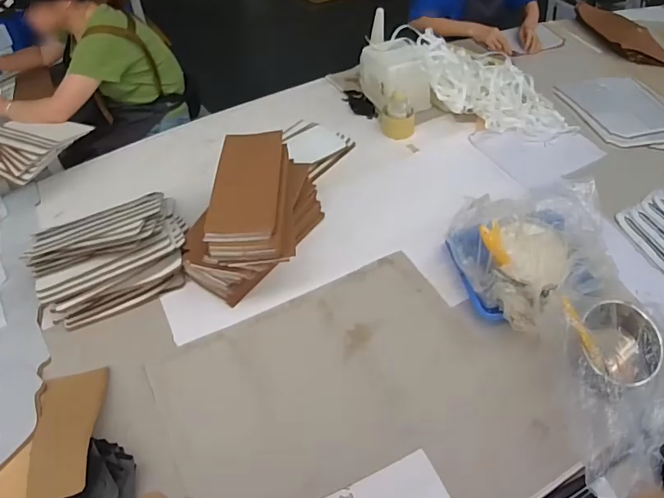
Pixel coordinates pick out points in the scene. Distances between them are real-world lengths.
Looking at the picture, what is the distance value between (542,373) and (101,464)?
70.7cm

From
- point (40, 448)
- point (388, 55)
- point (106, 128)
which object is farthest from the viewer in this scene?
point (106, 128)

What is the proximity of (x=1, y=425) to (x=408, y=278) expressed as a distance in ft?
2.69

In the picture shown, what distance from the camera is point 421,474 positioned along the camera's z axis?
697 mm

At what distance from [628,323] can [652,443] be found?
0.683 feet

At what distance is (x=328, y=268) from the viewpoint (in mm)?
976

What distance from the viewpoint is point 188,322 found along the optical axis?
89.9cm

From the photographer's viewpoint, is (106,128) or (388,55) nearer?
(388,55)

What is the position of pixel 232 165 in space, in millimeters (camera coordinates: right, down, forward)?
(-188, -161, 951)

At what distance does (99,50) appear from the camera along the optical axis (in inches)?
46.65

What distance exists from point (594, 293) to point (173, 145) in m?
1.10

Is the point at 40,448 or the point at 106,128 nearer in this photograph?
the point at 40,448

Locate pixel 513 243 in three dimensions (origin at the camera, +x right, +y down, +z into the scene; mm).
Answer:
(314, -12, 828)

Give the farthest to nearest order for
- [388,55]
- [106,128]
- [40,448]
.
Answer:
[106,128] → [388,55] → [40,448]

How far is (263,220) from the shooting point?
861 millimetres

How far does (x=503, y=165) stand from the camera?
1186mm

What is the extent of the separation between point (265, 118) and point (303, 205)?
47.6cm

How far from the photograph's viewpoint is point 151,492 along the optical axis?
68.3 cm

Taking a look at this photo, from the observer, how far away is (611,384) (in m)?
0.65

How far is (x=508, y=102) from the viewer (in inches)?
49.91

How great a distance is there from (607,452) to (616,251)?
1.609 ft

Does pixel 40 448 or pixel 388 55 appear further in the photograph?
pixel 388 55

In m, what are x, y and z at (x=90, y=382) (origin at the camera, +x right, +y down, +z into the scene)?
(-0.414, 0.235, 0.783)
